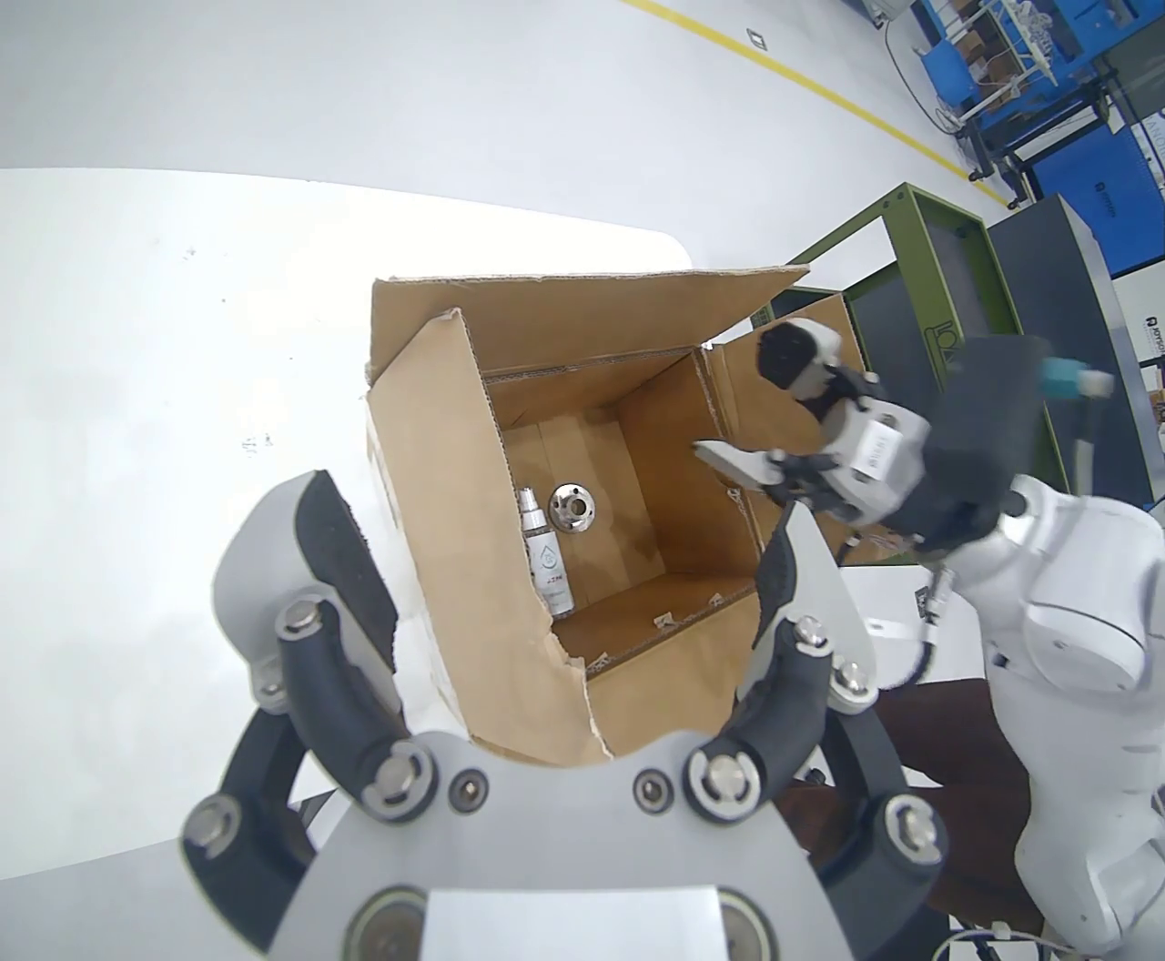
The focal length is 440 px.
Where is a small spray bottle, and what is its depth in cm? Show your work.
Pixel: (547, 566)
Endpoints: (526, 487), (560, 617)
Span in the image = sqrt((560 - 526)^2 + (617 - 487)^2) = 134 px
Physical span ≈ 14.1 cm
Depth = focal length * physical span / span in the image = 440 * 14.1 / 134 = 46.3 cm
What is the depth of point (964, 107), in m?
3.27
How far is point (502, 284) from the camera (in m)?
0.20
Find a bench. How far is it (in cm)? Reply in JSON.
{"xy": [136, 364], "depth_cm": 35.5}
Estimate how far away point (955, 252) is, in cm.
80.0
